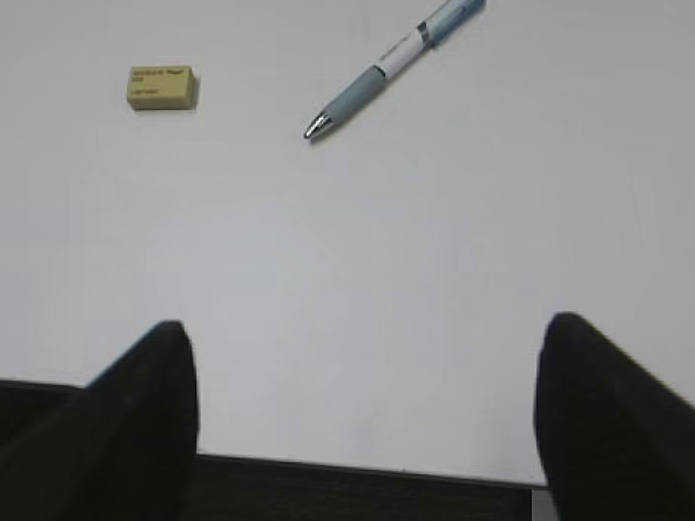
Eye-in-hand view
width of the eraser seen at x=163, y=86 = 2.3 cm
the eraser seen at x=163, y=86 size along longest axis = 3.6 cm
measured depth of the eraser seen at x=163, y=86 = 38.6 cm
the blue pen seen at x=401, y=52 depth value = 38.9 cm
